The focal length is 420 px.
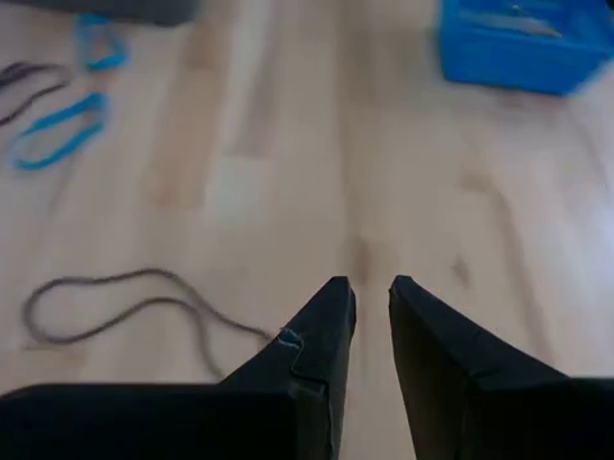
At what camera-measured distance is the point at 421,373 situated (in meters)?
0.08

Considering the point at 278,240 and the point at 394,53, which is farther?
the point at 394,53

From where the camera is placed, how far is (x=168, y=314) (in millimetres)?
239

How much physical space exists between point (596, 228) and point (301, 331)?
12.22 inches

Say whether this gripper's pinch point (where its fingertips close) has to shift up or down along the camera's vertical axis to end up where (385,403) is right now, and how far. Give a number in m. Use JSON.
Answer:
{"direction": "down", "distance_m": 0.075}

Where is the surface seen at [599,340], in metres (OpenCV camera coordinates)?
(0.183, 0.070, 0.247)

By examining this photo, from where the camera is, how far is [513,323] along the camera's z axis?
0.25 m

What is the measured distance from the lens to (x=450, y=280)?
0.26m

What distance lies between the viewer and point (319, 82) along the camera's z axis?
1.168 feet

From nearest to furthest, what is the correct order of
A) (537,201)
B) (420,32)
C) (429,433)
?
(429,433) < (537,201) < (420,32)

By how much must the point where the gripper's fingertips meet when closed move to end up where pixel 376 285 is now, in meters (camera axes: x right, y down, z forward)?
(0.025, 0.017, 0.149)

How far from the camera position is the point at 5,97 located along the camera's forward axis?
12.50 inches

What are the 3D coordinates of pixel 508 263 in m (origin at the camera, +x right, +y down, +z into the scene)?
(0.137, 0.023, 0.272)

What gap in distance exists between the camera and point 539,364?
6.2 centimetres

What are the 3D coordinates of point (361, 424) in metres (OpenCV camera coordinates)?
(0.028, 0.101, 0.214)

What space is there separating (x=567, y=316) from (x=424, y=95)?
0.21 metres

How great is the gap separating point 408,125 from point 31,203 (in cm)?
27.3

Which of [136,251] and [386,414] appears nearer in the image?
[386,414]

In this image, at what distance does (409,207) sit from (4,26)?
0.36 meters

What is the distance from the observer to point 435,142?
1.079 feet

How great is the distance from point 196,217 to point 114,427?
0.810 ft

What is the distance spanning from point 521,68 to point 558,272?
18.7 centimetres

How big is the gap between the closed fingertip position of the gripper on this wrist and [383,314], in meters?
0.15

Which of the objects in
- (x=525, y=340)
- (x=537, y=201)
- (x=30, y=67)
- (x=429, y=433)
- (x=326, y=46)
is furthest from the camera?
(x=326, y=46)

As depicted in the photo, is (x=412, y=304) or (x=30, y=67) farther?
(x=30, y=67)

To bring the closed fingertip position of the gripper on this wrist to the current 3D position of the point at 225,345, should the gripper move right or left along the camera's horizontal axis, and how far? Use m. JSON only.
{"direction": "left", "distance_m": 0.062}

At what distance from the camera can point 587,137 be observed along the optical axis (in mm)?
347
